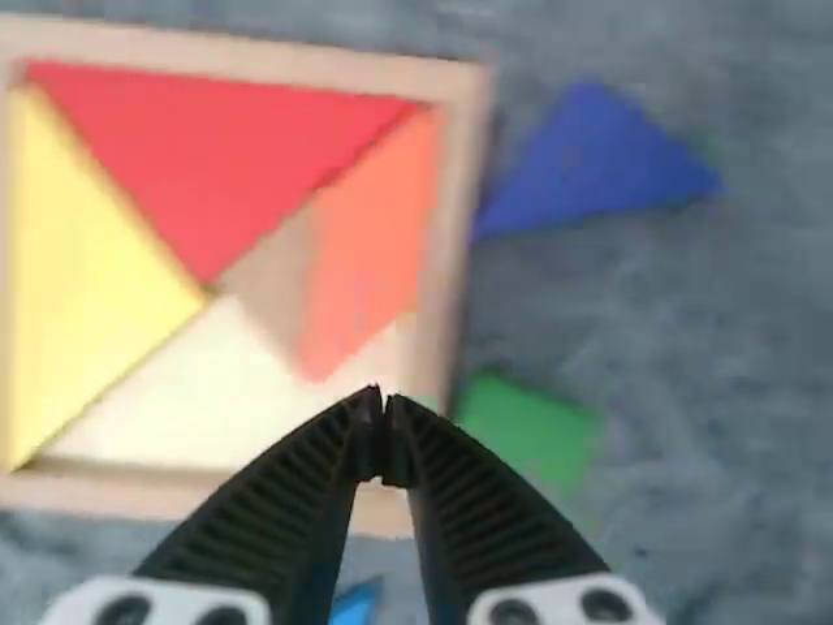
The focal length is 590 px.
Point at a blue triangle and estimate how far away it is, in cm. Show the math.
Position in the image: (585, 162)
Endpoints: (576, 84), (598, 212)
Size in pixels = √((598 - 576)² + (212 - 84)²) = 130 px
Real size ≈ 3.3 cm
Distance = focal length · real size / size in pixels = 590 · 3.3 / 130 = 15.0 cm
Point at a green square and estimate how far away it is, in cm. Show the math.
Position in the image: (529, 430)
Endpoints: (459, 397), (587, 461)
Size in pixels = √((587 - 459)² + (461 - 397)²) = 143 px
Real size ≈ 4.1 cm
Distance = focal length · real size / size in pixels = 590 · 4.1 / 143 = 16.9 cm
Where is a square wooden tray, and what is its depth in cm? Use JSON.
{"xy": [467, 197], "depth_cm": 15.7}
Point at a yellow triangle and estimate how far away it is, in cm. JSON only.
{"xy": [83, 261], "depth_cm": 15.7}
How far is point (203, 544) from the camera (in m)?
0.083
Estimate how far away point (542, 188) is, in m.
0.150
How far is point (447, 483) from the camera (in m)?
0.100
